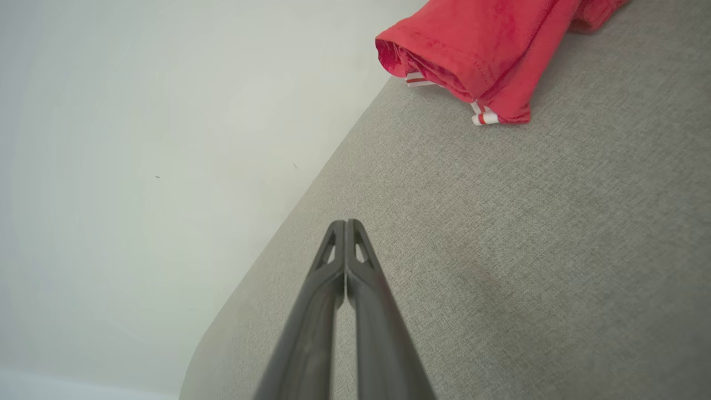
Locate the garment with one point. -> (x=489, y=50)
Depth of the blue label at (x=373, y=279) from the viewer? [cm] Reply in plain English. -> I'd need a view that shows the blue label, and this one doesn't.
What is the distance between the surface at (x=501, y=304) and the surface at (x=510, y=128), measured point to point? [cm] Reply in plain English. -> The distance separating the surface at (x=501, y=304) and the surface at (x=510, y=128) is roughly 13.3 cm.
Would you say the surface at (x=444, y=256) or the surface at (x=554, y=191) is farther from the camera? Reply in plain English. -> Of the surface at (x=444, y=256) and the surface at (x=554, y=191), the camera is farther from the surface at (x=444, y=256).
